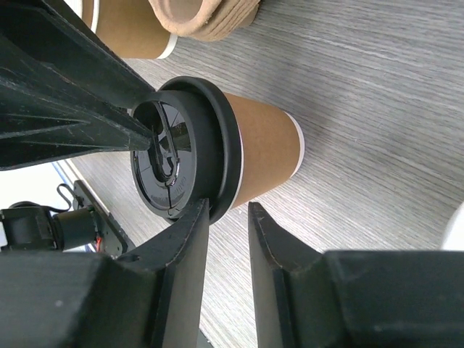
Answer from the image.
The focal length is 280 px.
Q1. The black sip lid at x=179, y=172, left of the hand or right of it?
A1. Left.

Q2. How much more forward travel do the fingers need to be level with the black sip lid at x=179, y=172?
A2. ~1.5 centimetres.

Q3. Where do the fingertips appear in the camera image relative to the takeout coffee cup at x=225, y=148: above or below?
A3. Below.

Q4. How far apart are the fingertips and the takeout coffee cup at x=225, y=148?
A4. ~3.2 centimetres.

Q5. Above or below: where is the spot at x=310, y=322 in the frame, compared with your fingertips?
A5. Below.

